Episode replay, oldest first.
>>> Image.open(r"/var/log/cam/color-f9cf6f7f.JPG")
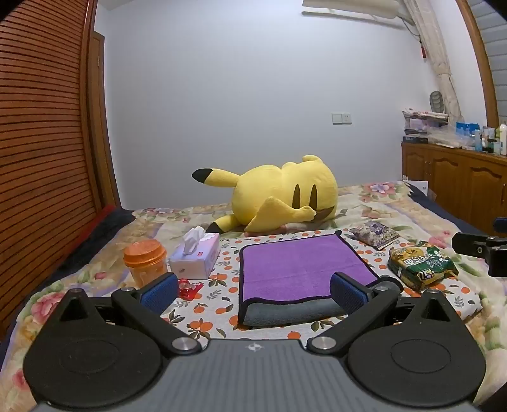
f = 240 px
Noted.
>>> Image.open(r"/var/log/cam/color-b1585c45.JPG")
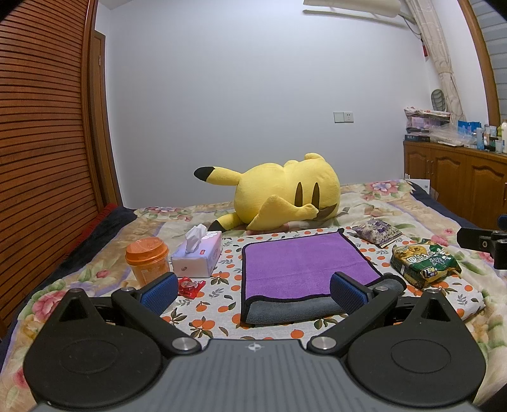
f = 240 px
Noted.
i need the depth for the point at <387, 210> 88 cm
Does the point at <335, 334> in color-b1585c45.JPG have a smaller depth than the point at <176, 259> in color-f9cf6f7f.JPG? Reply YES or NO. YES
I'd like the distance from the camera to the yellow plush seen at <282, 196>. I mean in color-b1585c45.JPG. 79 cm
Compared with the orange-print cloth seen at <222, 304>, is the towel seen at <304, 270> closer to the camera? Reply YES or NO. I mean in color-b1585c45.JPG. NO
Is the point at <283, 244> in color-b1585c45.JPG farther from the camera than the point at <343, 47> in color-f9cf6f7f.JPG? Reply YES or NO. NO
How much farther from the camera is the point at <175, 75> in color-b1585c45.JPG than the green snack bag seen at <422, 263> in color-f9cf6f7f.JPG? 118 cm
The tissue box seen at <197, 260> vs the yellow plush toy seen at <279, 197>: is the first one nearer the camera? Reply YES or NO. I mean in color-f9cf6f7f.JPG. YES
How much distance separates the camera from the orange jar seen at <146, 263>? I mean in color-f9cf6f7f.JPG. 37 cm
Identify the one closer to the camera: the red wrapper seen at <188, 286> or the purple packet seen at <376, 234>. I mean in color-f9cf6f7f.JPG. the red wrapper
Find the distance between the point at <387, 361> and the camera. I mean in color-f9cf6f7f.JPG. 5 cm
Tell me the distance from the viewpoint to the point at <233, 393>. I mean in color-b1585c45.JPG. 4 cm
